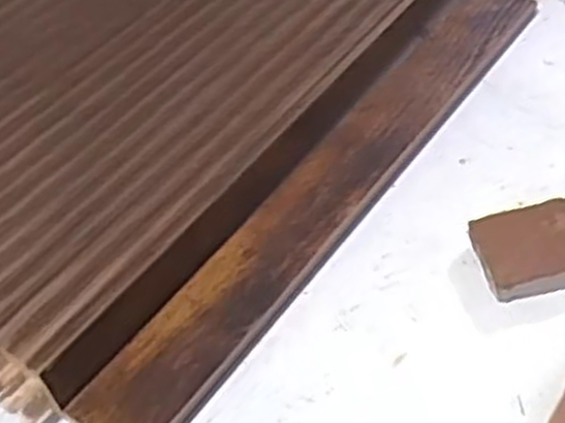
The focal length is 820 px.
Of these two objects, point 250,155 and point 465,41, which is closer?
point 250,155

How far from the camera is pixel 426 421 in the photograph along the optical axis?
44.7cm

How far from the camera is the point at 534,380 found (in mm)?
448

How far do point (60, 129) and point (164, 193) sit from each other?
3.56 inches

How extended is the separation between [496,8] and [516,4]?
18mm

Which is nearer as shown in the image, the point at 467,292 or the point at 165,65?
the point at 467,292

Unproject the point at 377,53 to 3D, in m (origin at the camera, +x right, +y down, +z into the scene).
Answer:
(0.068, -0.113, 0.574)

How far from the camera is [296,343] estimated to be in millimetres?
481

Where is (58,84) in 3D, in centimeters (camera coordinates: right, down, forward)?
(-14.6, -8.4, 55.5)

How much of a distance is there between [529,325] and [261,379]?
0.158m

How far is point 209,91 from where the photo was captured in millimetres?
548

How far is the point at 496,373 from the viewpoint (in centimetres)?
45.7

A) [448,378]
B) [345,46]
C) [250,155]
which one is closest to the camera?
[448,378]

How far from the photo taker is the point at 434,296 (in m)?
0.491

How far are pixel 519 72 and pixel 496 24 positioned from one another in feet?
0.146

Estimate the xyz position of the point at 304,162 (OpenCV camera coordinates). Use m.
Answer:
(0.015, -0.033, 0.552)

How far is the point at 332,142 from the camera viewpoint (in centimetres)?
55.8

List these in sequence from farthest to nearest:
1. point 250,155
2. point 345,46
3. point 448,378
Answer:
point 345,46, point 250,155, point 448,378

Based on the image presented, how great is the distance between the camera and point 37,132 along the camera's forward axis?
1.751 ft

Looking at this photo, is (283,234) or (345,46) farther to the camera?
(345,46)

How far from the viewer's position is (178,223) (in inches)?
18.92

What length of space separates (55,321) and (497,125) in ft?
1.066

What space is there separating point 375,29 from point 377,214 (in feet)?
0.451
